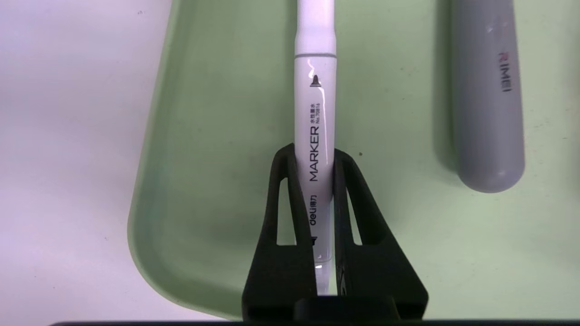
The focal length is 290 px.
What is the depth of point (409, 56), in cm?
12.2
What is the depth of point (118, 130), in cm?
13.2
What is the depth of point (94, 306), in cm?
14.8
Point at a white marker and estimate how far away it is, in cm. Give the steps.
Pixel: (315, 46)
Endpoints: (295, 147), (334, 147)
Span in pixels = 334 − 295 = 39 px
Actual span ≈ 1.9 cm
Distance = focal length × actual span / span in pixels = 290 × 1.9 / 39 = 14.1 cm
